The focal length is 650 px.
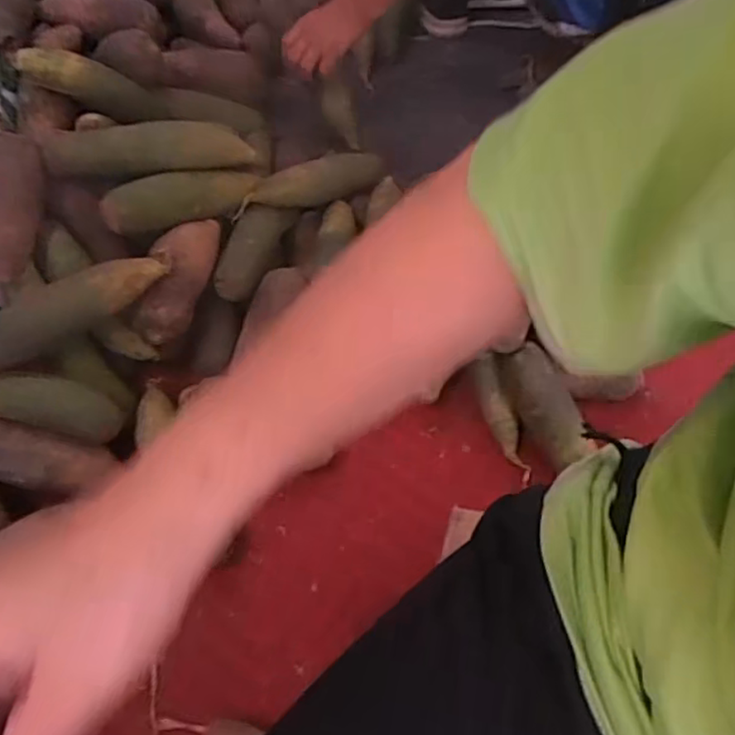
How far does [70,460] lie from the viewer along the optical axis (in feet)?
2.123

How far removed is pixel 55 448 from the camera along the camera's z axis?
25.51 inches

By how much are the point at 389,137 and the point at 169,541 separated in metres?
0.935

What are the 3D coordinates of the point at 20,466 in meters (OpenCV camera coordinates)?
(-0.344, 0.098, 0.640)

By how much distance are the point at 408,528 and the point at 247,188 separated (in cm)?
43.5

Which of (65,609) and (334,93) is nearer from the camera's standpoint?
(65,609)

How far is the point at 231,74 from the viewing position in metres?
0.934

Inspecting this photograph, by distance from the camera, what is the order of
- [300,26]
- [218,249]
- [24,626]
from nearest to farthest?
[24,626] < [218,249] < [300,26]

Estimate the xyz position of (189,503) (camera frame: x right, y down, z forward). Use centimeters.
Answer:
(-6.2, 4.7, 22.4)

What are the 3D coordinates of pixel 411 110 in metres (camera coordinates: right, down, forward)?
(0.075, -0.437, 1.100)

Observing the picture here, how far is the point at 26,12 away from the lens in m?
0.894

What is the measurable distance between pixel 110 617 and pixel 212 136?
621 mm

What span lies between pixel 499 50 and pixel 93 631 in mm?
1285

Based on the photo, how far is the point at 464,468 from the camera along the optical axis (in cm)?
72.0

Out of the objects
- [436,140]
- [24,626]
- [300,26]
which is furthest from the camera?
[436,140]

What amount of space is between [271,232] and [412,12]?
67.7cm

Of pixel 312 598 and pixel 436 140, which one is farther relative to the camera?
pixel 436 140

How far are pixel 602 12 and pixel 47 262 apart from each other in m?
0.746

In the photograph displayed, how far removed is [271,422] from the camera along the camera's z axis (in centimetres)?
23.6

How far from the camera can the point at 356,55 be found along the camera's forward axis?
44.14 inches

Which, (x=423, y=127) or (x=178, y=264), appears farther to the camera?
(x=423, y=127)

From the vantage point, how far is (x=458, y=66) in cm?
119.9

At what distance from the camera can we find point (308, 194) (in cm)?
79.1
